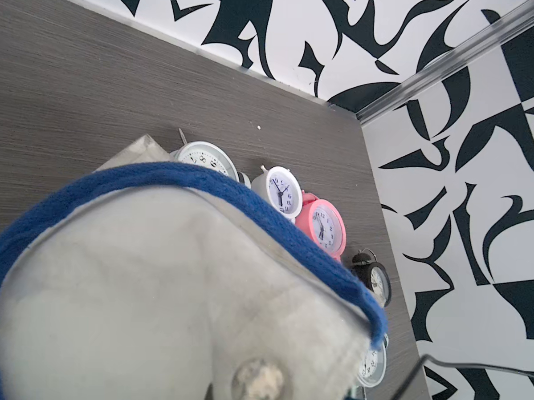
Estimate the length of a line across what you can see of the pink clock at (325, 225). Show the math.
True span ≈ 11.0 cm
Edge pixels: (302, 204), (345, 243)
Span in the image = √((345 − 302)² + (243 − 204)²) = 58 px
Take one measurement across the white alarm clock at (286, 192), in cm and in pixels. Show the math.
True span ≈ 8.8 cm
Edge pixels: (262, 173), (302, 206)
Span in the image = √((302 − 262)² + (206 − 173)²) = 52 px
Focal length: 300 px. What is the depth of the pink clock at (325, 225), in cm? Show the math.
Distance from the camera = focal length × true span ÷ span in the image = 300 × 11.0 ÷ 58 = 56.9 cm
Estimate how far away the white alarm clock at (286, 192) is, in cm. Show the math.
Distance from the camera = focal length × true span ÷ span in the image = 300 × 8.8 ÷ 52 = 50.8 cm
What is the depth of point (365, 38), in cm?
60.9
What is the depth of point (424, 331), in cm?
75.3
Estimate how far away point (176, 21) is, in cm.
49.5
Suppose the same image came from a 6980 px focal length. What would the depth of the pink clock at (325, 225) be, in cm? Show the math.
Distance from the camera = focal length × true span ÷ span in the image = 6980 × 11.0 ÷ 58 = 1323.8 cm
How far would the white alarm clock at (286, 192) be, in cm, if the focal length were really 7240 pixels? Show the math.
Distance from the camera = focal length × true span ÷ span in the image = 7240 × 8.8 ÷ 52 = 1225.2 cm
